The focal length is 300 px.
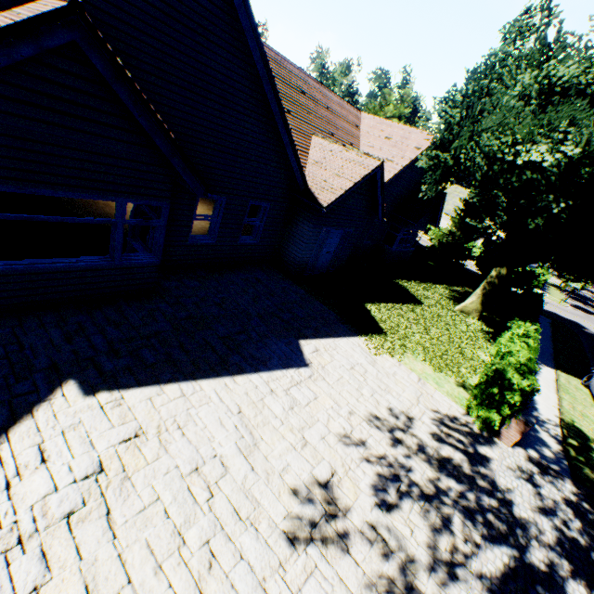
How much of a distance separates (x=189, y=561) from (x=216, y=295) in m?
6.53

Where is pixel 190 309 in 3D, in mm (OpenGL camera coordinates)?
(-2913, -343, -8141)

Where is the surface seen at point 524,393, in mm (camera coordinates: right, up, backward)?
(6024, -2564, -7852)

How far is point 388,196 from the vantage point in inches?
690

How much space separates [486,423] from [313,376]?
4.92 m

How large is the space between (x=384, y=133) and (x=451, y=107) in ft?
17.1

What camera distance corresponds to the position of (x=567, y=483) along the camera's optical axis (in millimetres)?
7418

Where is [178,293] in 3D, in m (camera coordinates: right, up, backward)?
(-3.42, 0.09, -8.58)

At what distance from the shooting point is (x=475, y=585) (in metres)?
4.67

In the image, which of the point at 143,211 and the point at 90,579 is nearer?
the point at 90,579

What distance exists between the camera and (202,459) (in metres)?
4.84

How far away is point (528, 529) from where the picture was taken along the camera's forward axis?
5.88 meters

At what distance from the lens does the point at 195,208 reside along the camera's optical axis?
8.88 meters

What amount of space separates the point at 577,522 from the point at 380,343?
5.93 metres

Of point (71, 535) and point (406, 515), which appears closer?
point (71, 535)

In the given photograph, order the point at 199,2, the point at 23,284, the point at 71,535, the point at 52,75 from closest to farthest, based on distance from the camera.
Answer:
the point at 71,535 < the point at 52,75 < the point at 23,284 < the point at 199,2

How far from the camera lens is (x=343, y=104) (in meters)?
17.6

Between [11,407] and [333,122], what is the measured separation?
1671 cm

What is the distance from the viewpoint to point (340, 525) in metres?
4.72

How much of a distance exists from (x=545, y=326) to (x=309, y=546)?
77.8 ft

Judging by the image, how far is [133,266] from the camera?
7.30 metres

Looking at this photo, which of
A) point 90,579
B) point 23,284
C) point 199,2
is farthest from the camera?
point 199,2

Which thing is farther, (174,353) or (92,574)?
(174,353)
